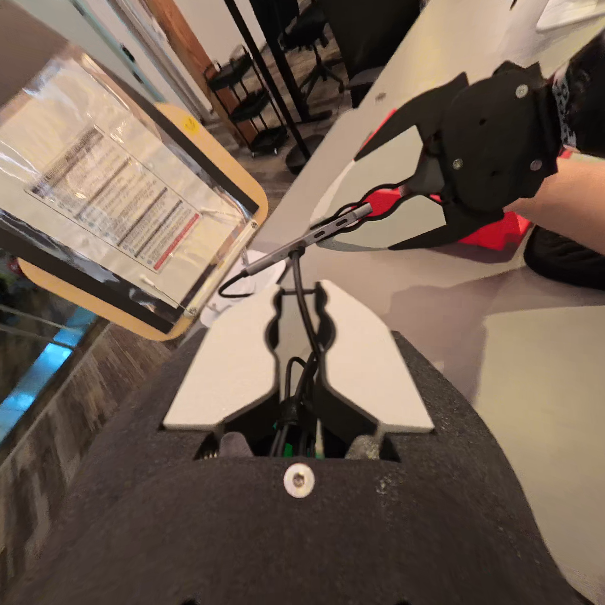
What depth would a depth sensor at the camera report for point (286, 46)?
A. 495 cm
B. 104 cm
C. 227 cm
C.
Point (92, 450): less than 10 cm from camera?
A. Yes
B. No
A.
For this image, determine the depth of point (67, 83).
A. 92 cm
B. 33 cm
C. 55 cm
B.
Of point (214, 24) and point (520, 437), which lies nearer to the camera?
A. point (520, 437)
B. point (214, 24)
A.
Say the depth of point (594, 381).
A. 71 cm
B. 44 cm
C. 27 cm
C.
